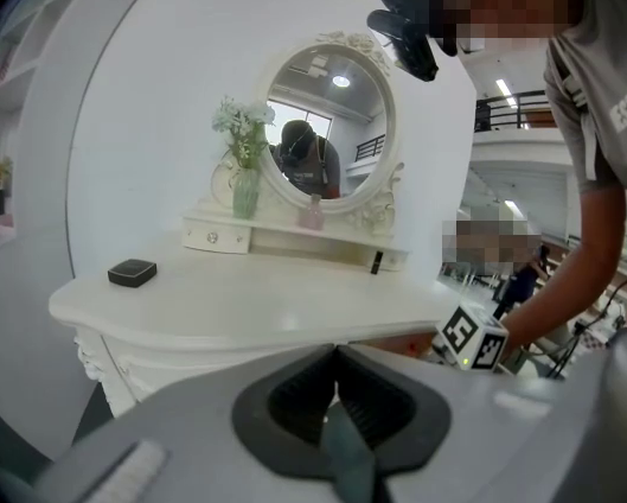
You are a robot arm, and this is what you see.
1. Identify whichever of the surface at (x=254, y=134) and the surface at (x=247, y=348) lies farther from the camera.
surface at (x=254, y=134)
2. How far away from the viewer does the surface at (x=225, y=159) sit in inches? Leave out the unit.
19.6
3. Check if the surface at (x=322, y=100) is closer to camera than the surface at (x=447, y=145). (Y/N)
Y
